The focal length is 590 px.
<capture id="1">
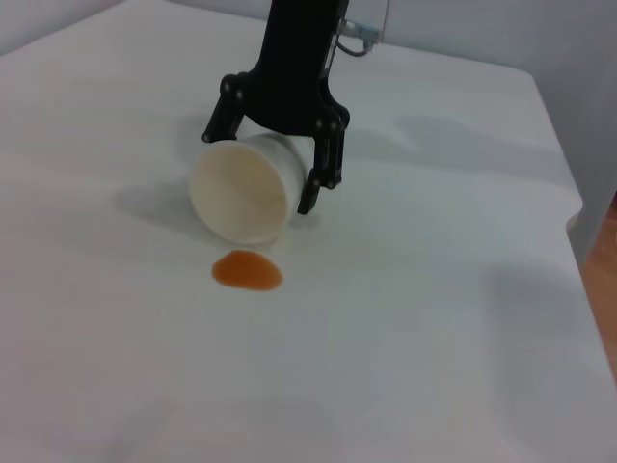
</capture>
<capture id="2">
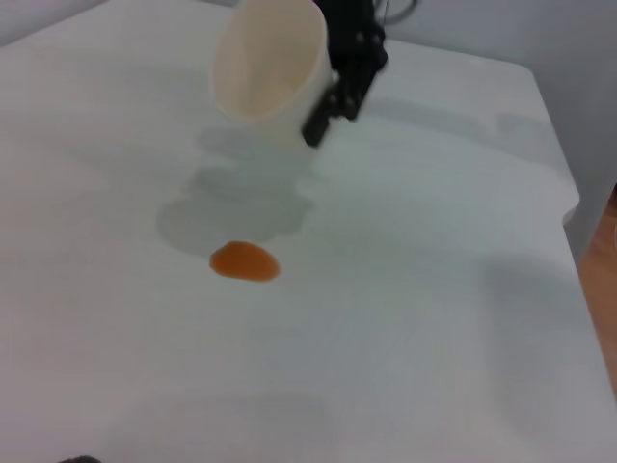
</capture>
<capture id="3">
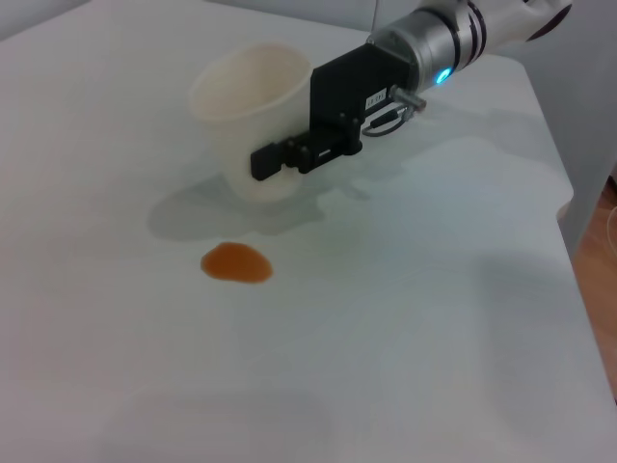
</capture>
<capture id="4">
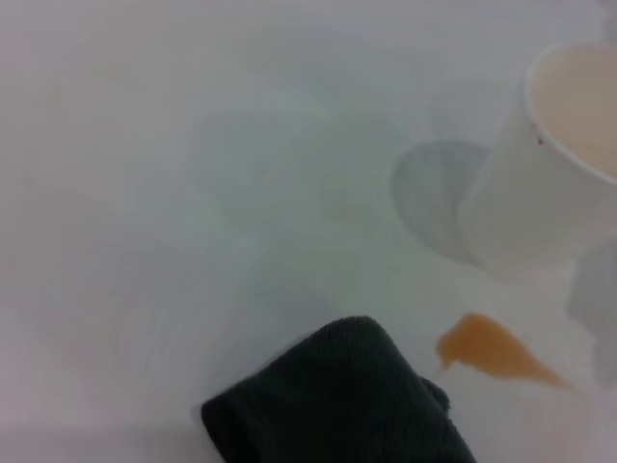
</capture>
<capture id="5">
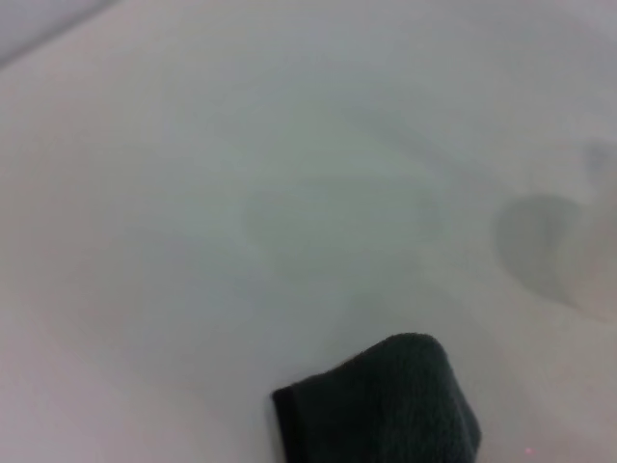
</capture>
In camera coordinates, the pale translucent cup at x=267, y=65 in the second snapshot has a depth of 0.407 metres.
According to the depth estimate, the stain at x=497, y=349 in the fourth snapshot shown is 0.238 metres from the camera.
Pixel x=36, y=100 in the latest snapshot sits 0.310 metres from the camera.
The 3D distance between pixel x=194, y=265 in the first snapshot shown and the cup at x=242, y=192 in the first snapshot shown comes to 0.060 metres.
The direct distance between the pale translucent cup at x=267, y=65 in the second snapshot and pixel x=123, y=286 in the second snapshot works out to 0.179 metres.
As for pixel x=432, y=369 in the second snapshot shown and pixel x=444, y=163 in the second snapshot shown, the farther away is pixel x=444, y=163 in the second snapshot shown.
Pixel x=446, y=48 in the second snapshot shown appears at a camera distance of 0.834 metres.
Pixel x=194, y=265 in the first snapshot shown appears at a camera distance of 0.374 metres.
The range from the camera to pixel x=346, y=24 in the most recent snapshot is 0.397 metres.
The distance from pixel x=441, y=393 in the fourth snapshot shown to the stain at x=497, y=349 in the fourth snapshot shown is 0.034 metres.
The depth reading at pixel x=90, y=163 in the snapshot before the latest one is 0.244 metres.
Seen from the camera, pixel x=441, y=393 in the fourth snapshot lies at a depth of 0.220 metres.
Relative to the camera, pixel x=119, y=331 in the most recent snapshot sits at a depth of 0.242 metres.
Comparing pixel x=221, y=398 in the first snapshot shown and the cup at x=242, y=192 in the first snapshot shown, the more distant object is the cup at x=242, y=192 in the first snapshot shown.
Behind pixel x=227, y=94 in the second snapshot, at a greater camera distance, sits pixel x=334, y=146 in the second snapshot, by 0.152 metres.
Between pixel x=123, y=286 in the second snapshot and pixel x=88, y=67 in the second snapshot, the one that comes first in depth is pixel x=123, y=286 in the second snapshot.
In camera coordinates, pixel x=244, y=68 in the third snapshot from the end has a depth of 0.376 metres.
